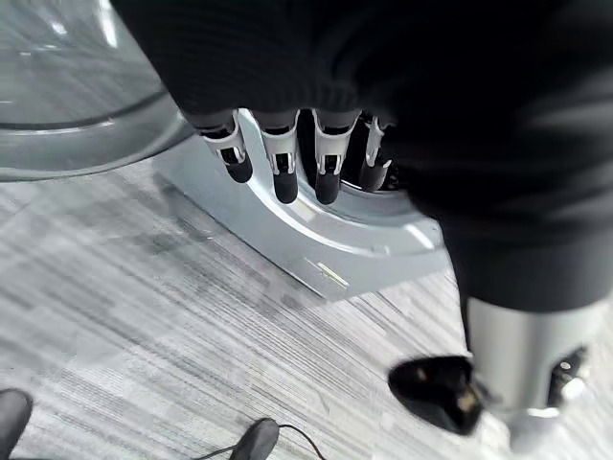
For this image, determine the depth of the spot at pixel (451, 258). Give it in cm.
7.6 cm
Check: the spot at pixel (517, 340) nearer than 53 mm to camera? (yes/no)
no
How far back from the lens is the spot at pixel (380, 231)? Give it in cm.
53.9 cm
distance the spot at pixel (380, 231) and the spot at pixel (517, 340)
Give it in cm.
47.4 cm
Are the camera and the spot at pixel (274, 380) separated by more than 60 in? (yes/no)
no
